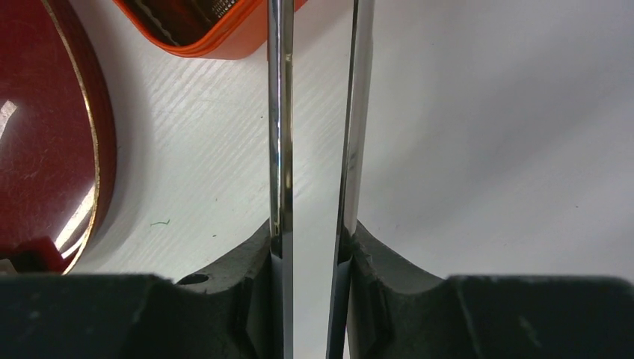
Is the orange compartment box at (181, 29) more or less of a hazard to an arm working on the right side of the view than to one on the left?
less

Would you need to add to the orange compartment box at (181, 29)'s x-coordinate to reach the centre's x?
yes

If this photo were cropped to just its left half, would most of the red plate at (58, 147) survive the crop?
yes

